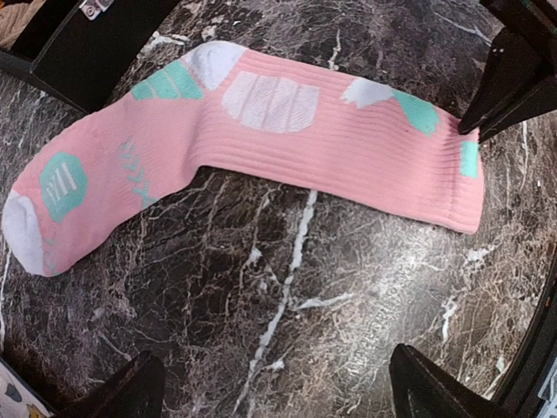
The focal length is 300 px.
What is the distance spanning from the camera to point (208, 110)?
18.0 cm

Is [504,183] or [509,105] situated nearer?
[509,105]

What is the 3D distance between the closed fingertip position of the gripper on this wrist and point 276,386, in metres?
0.096

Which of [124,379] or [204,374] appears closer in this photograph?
[124,379]

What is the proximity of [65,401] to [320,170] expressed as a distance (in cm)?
27.2

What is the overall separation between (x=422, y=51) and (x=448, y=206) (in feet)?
0.404

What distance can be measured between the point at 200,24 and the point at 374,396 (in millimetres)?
299

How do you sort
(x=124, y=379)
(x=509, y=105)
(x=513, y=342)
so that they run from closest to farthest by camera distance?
(x=124, y=379) → (x=509, y=105) → (x=513, y=342)

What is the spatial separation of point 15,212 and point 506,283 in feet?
1.169

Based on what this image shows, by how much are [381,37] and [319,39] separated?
49 millimetres

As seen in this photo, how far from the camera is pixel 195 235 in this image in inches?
7.14

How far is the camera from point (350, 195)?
6.91 inches

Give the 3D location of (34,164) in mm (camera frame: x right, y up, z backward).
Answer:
(-168, 32, -164)

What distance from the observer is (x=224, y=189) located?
184mm

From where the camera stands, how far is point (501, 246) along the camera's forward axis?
170mm

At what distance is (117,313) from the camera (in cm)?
17.8

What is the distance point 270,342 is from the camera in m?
0.172

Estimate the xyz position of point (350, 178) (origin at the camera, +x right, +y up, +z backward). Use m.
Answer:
(0.047, 0.019, -0.174)

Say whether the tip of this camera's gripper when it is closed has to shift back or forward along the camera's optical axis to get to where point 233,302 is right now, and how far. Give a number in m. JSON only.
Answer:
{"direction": "forward", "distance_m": 0.083}

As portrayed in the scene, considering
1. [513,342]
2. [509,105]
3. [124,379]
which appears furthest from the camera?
[513,342]

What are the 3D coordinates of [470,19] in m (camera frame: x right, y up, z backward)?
(0.181, 0.173, -0.191)

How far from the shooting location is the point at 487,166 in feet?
0.580

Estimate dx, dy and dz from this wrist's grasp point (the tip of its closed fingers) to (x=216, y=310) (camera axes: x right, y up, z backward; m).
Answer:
(-0.036, -0.008, -0.083)

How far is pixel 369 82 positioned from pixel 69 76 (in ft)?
0.655

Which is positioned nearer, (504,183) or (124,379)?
(124,379)

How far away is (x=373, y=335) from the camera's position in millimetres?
169

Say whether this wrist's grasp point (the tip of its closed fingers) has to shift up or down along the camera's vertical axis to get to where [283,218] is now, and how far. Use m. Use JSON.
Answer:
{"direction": "up", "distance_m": 0.049}
